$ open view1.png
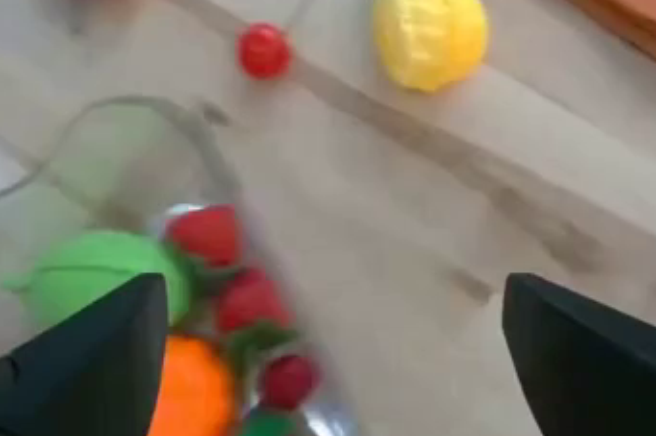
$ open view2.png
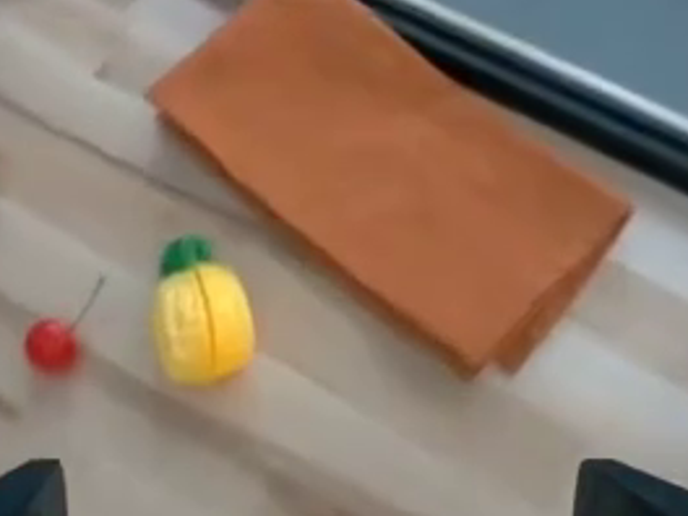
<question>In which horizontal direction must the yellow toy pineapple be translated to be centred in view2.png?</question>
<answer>Right.</answer>
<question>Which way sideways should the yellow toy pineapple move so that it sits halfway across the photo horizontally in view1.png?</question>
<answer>Left.</answer>
